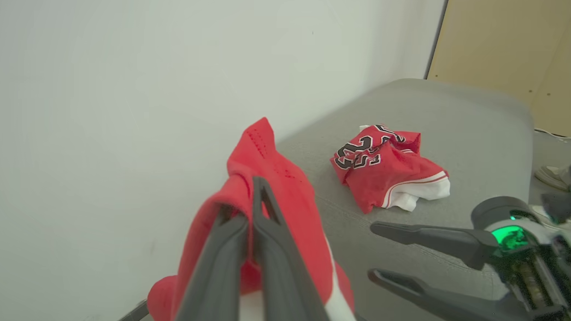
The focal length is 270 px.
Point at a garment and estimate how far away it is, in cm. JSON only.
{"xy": [391, 178], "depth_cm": 44.8}
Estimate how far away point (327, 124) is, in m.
0.80
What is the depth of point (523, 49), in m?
1.48
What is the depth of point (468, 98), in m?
1.00
